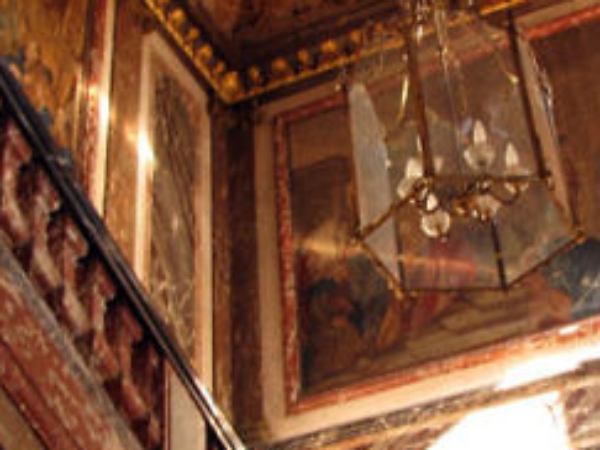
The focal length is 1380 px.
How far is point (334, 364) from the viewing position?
856 cm

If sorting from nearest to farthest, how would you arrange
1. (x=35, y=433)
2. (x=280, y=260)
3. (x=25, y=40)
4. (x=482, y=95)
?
(x=35, y=433) → (x=482, y=95) → (x=25, y=40) → (x=280, y=260)

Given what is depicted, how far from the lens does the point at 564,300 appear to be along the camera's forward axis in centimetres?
816

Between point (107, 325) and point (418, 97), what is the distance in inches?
62.9

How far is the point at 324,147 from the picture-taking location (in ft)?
31.7

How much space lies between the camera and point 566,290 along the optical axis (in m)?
8.20

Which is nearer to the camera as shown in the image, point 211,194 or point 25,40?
point 25,40

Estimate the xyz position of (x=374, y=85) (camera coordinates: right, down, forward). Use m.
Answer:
(0.30, -0.56, 5.61)

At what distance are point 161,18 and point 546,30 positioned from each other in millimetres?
2615

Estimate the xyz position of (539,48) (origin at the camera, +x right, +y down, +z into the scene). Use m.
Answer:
(1.62, -1.19, 9.34)

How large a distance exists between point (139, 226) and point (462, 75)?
3031 millimetres

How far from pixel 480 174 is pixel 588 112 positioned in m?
3.79

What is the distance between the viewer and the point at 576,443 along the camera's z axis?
7.38 m

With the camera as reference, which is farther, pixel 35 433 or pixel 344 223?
pixel 344 223

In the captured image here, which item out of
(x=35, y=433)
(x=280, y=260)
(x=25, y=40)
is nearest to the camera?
(x=35, y=433)

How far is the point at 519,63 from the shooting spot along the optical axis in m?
5.49

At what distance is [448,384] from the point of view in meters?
8.04

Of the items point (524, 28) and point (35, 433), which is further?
point (524, 28)

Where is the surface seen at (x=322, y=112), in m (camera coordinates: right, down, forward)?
(0.16, -0.80, 9.84)

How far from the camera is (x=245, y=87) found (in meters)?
10.1

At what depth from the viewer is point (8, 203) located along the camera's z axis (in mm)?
3832

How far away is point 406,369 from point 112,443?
14.8 ft

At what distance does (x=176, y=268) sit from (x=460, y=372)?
1856 millimetres
